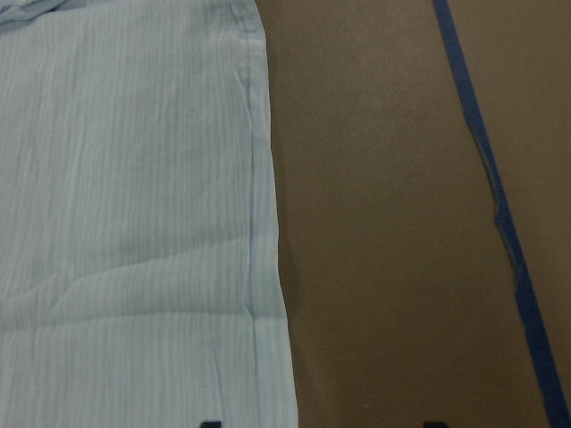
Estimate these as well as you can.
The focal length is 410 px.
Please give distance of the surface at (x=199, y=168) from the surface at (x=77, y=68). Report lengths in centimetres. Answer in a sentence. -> The surface at (x=199, y=168) and the surface at (x=77, y=68) are 13.0 cm apart.
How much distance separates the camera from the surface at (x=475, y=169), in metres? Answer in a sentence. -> In camera coordinates, the surface at (x=475, y=169) has a depth of 0.235 m.
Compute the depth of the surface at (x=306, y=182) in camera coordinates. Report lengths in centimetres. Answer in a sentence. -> The surface at (x=306, y=182) appears at a camera distance of 24.7 cm.
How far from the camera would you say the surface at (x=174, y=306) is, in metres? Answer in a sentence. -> The camera is separated from the surface at (x=174, y=306) by 0.231 m.
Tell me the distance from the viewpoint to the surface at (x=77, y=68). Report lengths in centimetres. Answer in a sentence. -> From where the picture was taken, the surface at (x=77, y=68) is about 29.9 cm away.
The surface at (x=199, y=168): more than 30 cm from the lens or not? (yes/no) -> no
